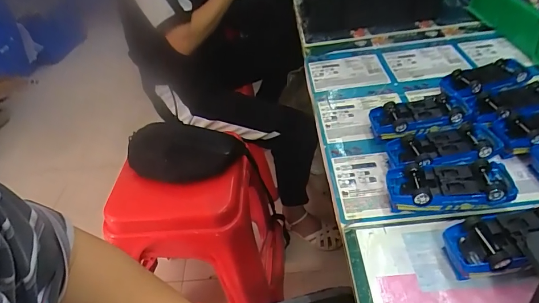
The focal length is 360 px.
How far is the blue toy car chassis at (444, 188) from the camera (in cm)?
42.4
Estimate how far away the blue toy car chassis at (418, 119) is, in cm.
52.7
